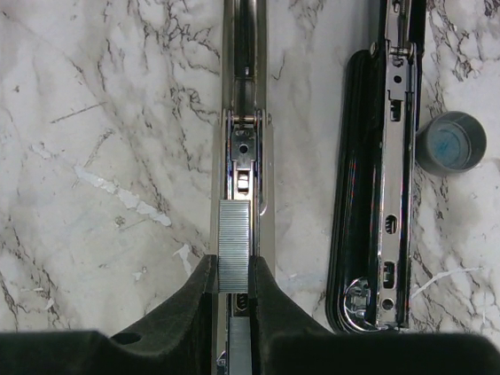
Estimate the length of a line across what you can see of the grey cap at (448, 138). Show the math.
Actual span ≈ 3.1 cm
Edge pixels: (443, 113), (456, 172)
Span in the image = √((456 − 443)² + (172 − 113)²) = 60 px
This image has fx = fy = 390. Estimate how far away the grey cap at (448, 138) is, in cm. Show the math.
Distance from the camera = focal length × actual span ÷ span in the image = 390 × 3.1 ÷ 60 = 20.1 cm
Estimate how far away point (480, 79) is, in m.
0.215
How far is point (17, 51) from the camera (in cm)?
21.2
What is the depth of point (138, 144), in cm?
21.0
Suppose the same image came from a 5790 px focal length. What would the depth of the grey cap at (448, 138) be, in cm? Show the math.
Distance from the camera = focal length × actual span ÷ span in the image = 5790 × 3.1 ÷ 60 = 299.1 cm
